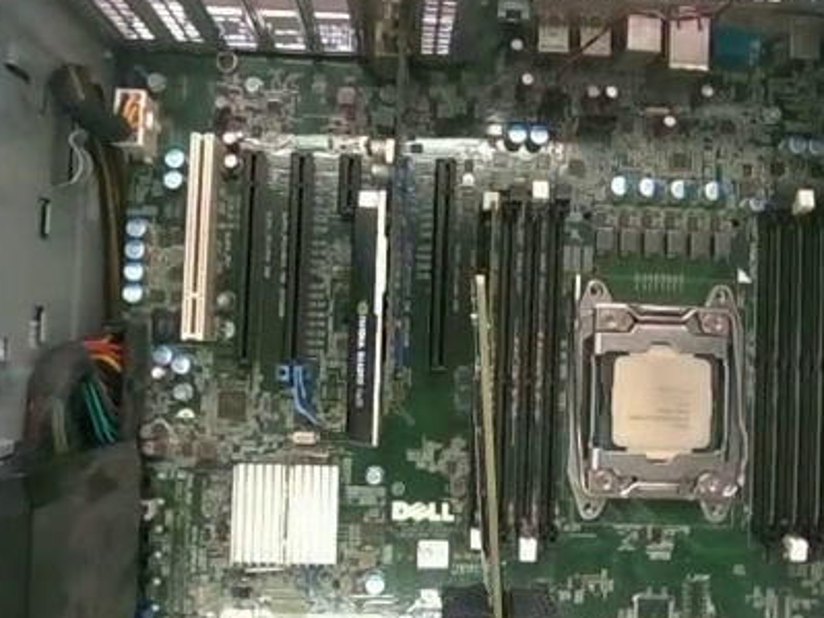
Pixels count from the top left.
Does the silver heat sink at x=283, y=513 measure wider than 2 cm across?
Yes
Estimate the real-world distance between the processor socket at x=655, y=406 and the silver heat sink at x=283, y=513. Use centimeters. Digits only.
16.3
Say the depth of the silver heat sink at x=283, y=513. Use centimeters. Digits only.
34.0
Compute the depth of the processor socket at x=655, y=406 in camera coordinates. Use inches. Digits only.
13.8
